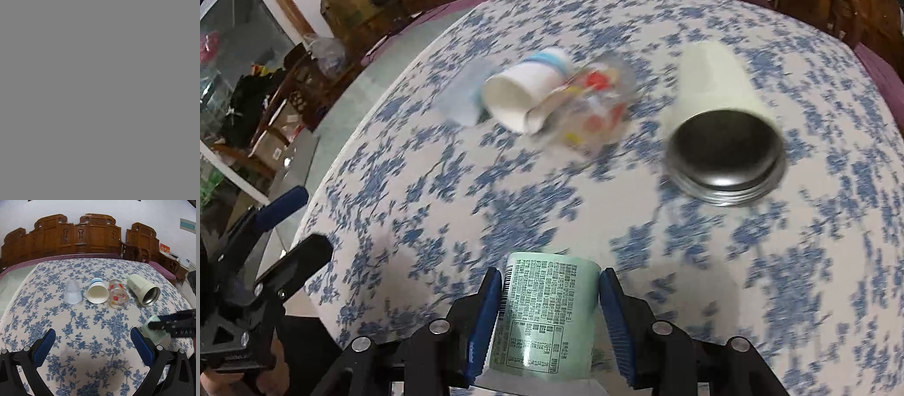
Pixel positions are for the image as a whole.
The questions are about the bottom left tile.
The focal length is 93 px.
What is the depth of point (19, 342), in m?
0.183
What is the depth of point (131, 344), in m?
0.212
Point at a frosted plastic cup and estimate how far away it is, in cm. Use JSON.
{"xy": [73, 292], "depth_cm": 28.6}
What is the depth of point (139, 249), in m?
0.729
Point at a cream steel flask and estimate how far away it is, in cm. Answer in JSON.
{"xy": [143, 292], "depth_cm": 27.5}
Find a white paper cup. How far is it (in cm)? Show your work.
Position in the image: (97, 292)
Opposite edges: (88, 288), (109, 295)
Apparent span = sqrt((109 - 88)^2 + (295 - 288)^2) = 22 px
Physical span ≈ 6.8 cm
Depth = focal length * physical span / apparent span = 93 * 6.8 / 22 = 28.7 cm
